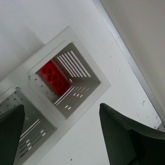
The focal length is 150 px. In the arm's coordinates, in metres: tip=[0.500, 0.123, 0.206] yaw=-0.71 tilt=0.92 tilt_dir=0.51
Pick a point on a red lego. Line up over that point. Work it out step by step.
Red lego: pixel (55, 77)
Going straight down, the gripper lands at: (49, 102)
Offset right in the picture ≈ 0.035 m
Offset up in the picture ≈ 0.036 m
Picture right, in the arm's axes = (cos(yaw), sin(yaw)) = (cos(-0.71), sin(-0.71)) = (0.758, -0.652)
Picture up, in the arm's axes = (-sin(yaw), cos(yaw)) = (0.652, 0.758)
Move = offset right × picture right + offset up × picture up = 0.035 × (0.758, -0.652) + 0.036 × (0.652, 0.758) = (0.050, 0.004) m
New position = tip + move = (0.500, 0.123) + (0.050, 0.004) = (0.550, 0.127) m
Distance to move = √(0.050² + 0.004²) = 0.050 m
Lined up before moving (within 0.02 m)? 0.050 ≥ 0.02, so no
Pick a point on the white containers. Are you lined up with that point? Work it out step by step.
White containers: pixel (96, 95)
Going straight down, the gripper lands at: (49, 102)
Offset right in the picture ≈ 0.071 m
Offset up in the picture ≈ 0.007 m
Picture right, in the arm's axes = (cos(yaw), sin(yaw)) = (cos(-0.71), sin(-0.71)) = (0.758, -0.652)
Picture up, in the arm's axes = (-sin(yaw), cos(yaw)) = (0.652, 0.758)
Move = offset right × picture right + offset up × picture up = 0.071 × (0.758, -0.652) + 0.007 × (0.652, 0.758) = (0.058, -0.041) m
New position = tip + move = (0.500, 0.123) + (0.058, -0.041) = (0.558, 0.082) m
Distance to move = √(0.058² + (-0.041)²) = 0.071 m
Lined up (within 0.02 m)? 0.071 ≥ 0.02, so no
